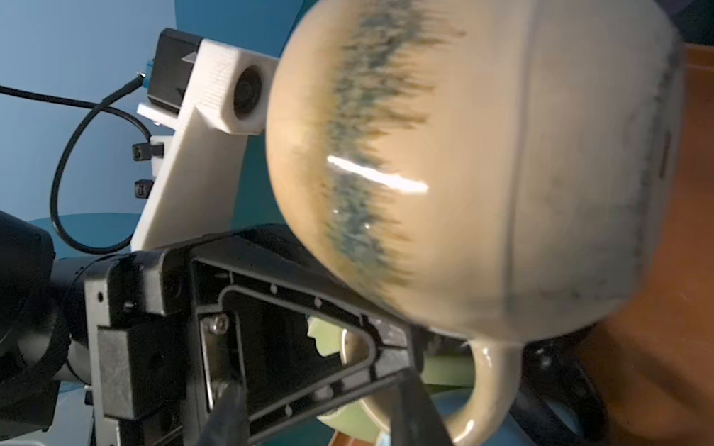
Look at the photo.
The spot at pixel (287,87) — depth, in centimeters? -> Estimated at 10.8 cm.
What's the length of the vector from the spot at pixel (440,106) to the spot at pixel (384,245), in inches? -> That's roughly 1.1 in.
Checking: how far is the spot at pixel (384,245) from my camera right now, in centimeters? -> Close to 10.3 cm.
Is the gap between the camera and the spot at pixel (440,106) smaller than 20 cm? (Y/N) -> Y.
